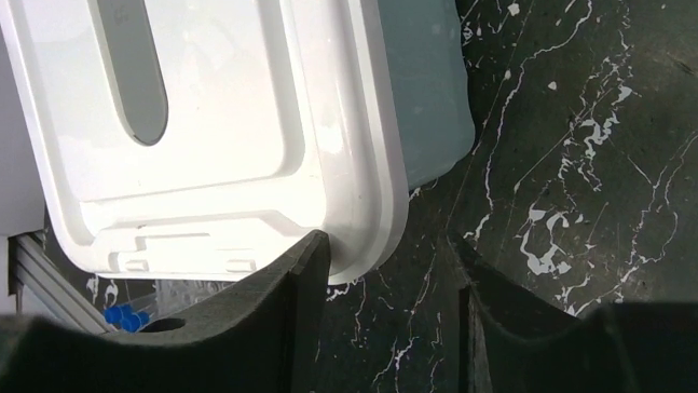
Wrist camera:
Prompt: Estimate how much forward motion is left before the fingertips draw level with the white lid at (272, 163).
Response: 24 millimetres

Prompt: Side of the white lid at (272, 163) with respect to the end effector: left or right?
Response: left

